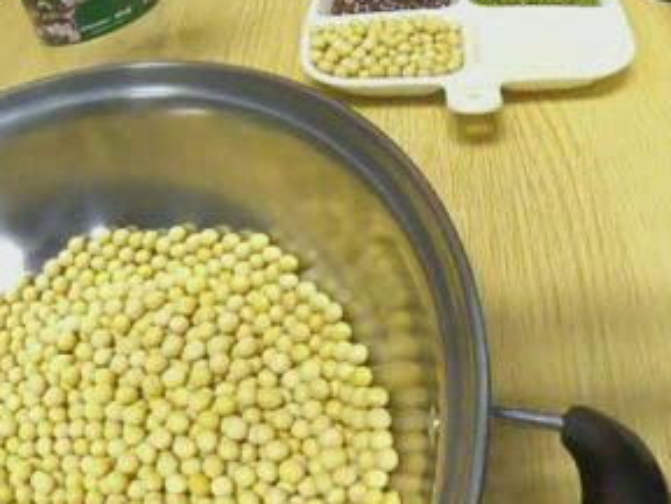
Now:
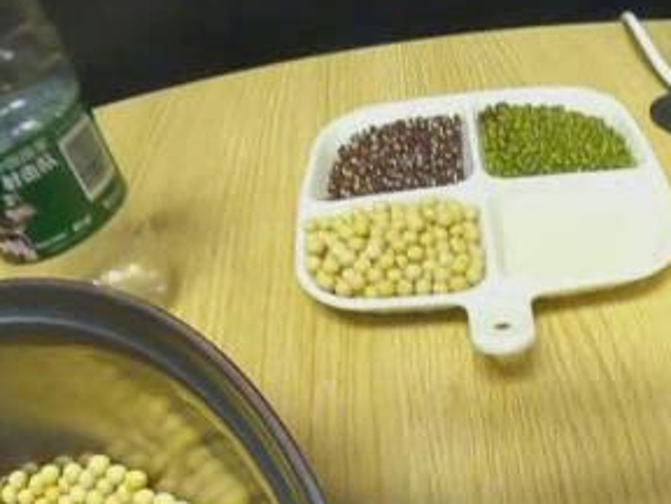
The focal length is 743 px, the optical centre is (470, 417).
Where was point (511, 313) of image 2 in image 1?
[482, 90]
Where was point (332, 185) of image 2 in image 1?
[334, 6]
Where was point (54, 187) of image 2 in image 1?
out of view
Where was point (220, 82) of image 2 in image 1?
out of view
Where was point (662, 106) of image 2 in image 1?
out of view
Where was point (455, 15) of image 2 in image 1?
out of view
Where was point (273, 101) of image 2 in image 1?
out of view
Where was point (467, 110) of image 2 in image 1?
out of view
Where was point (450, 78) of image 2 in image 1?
out of view
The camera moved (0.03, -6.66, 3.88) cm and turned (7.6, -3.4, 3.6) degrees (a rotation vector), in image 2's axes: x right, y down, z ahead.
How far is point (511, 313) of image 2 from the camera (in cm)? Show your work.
In image 1: (482, 90)
Lens distortion: too large to triangulate
Depth by eye: about 23.8 cm
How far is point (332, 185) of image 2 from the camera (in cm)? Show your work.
In image 1: (334, 6)
Lens distortion: too large to triangulate
Depth by eye: about 31.5 cm
